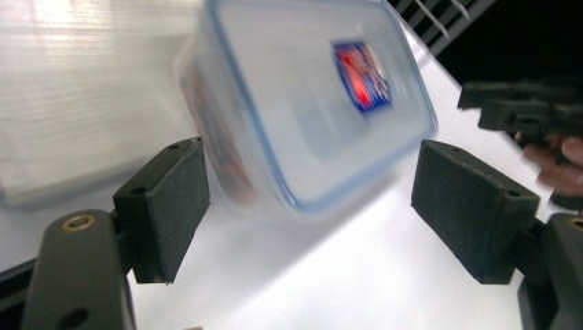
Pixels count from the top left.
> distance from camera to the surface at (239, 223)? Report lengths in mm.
190
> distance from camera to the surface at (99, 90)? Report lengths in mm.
180
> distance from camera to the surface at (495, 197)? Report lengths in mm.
75
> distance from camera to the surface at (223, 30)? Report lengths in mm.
141
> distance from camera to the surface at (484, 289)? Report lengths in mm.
278
